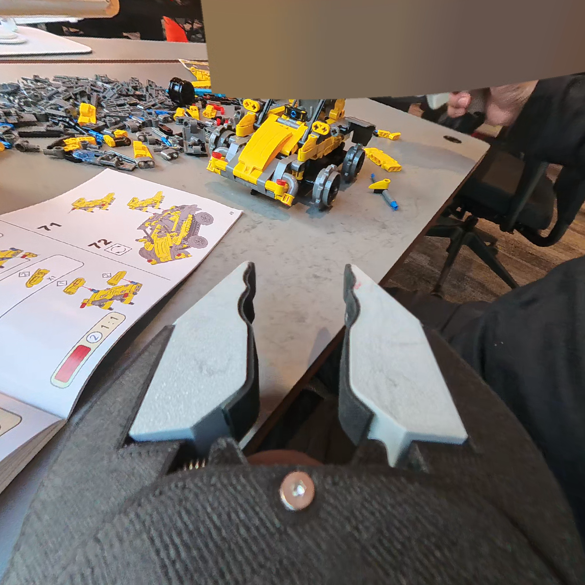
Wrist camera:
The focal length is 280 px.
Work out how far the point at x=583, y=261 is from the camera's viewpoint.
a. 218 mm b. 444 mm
a
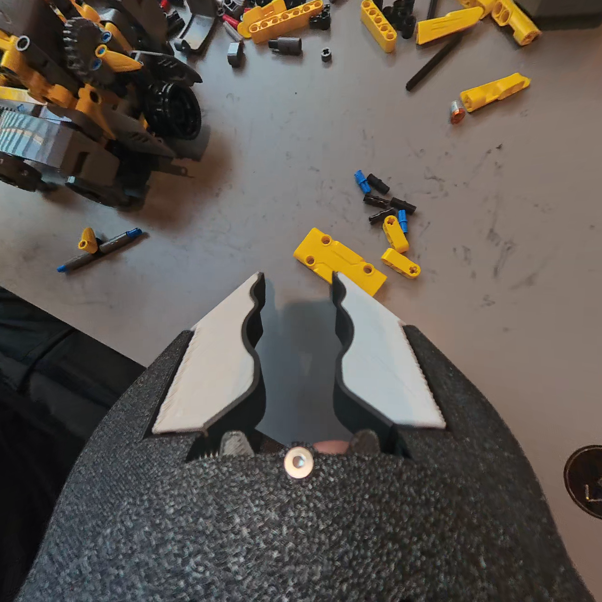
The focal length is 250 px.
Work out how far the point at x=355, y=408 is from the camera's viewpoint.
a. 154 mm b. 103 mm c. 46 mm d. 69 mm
d
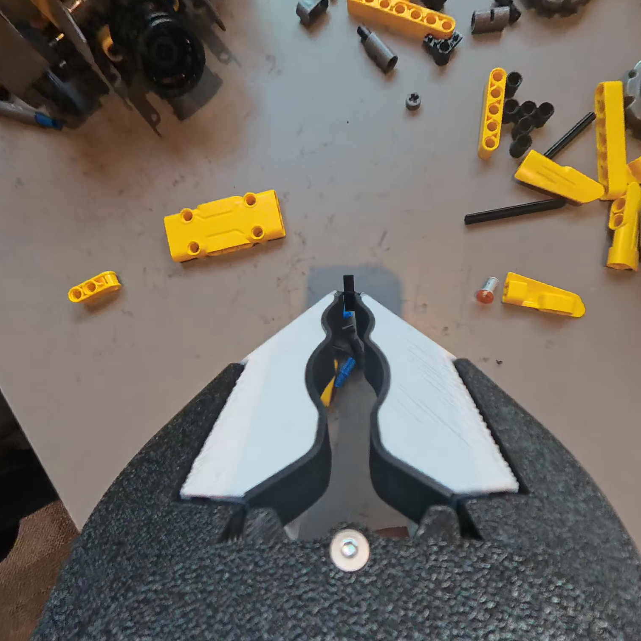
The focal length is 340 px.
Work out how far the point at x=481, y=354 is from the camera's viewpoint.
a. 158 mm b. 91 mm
a
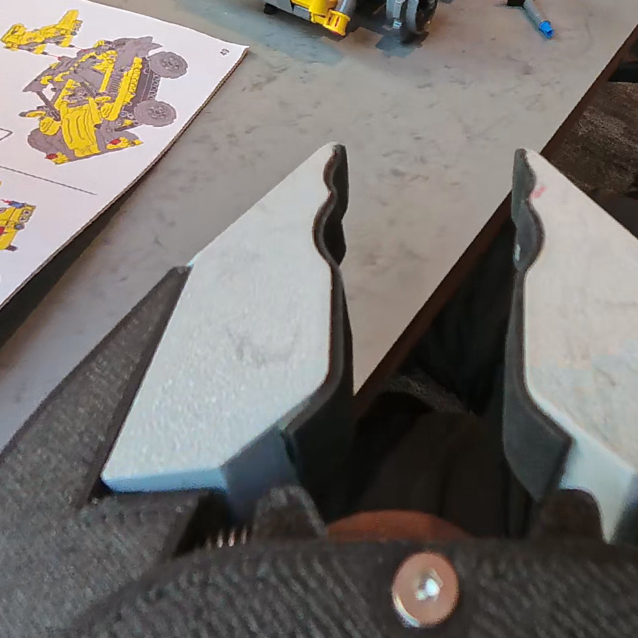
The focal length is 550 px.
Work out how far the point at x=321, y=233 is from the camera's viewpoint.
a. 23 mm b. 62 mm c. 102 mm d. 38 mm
c
